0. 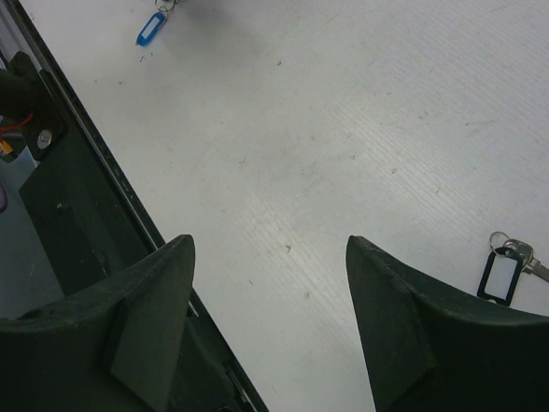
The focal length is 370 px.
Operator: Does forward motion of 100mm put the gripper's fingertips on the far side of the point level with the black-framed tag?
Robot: yes
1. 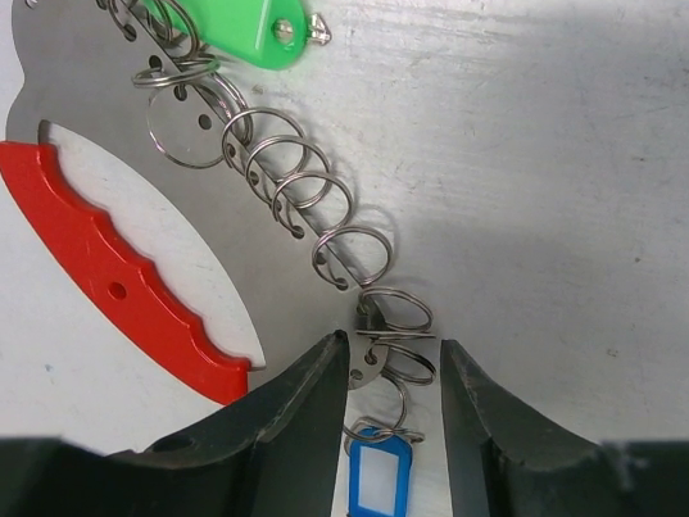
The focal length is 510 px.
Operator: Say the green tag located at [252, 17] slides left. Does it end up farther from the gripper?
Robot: yes
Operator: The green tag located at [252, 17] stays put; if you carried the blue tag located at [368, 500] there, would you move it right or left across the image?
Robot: left
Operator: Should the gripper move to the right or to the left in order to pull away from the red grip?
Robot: right
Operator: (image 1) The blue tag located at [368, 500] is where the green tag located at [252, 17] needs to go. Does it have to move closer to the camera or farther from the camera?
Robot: farther
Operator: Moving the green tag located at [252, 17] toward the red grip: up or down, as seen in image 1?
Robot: down
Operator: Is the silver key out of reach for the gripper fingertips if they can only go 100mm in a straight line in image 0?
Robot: yes
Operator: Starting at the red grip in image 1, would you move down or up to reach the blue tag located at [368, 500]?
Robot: down
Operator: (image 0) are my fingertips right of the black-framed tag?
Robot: no
